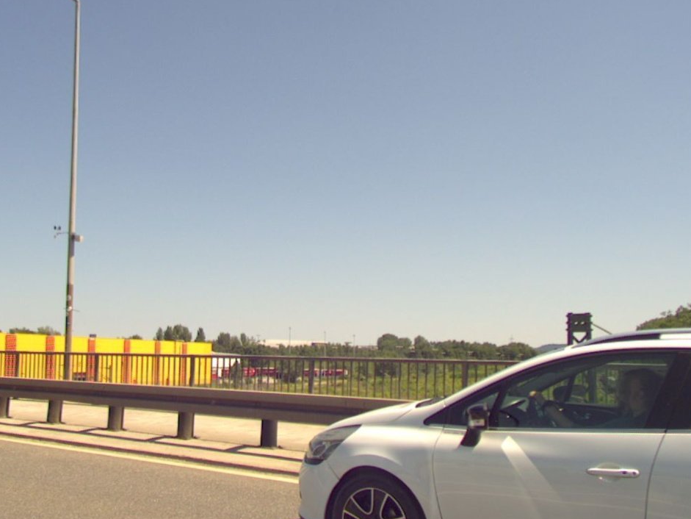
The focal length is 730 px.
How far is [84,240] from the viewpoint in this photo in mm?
15020

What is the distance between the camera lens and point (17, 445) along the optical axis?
8969 millimetres

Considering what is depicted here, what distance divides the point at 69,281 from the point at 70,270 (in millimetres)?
237

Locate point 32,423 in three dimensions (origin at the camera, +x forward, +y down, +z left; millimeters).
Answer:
(10595, 2431, 4815)

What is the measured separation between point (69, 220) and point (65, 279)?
4.05 ft

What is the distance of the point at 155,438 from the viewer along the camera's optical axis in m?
9.19

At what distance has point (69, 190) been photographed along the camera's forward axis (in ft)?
48.9

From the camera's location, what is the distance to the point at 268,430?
34.0 feet

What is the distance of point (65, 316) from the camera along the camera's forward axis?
14539 mm

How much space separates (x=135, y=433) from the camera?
377 inches

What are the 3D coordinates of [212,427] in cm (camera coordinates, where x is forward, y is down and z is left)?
(1050, 240, 197)

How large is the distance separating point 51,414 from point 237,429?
3.93m

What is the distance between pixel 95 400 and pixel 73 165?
281 inches

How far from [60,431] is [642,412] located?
814 cm

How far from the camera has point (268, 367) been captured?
460 inches

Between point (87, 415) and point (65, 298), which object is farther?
point (65, 298)

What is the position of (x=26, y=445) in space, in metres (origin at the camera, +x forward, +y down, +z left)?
(9.06, 2.36, 4.20)

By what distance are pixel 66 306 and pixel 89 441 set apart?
6.46 metres

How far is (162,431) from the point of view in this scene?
987cm
